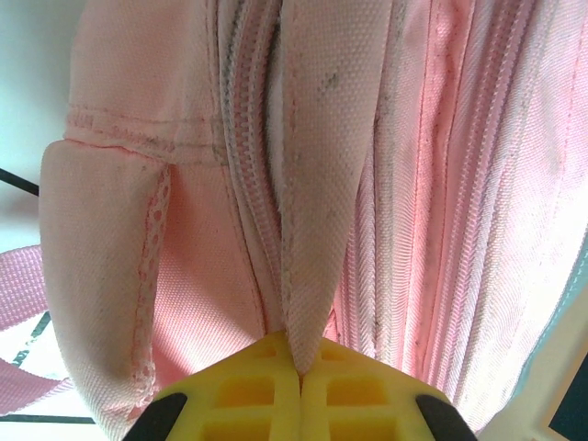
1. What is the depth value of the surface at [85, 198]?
97 mm
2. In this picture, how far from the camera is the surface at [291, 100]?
72 mm
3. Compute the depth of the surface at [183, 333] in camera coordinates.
109 mm
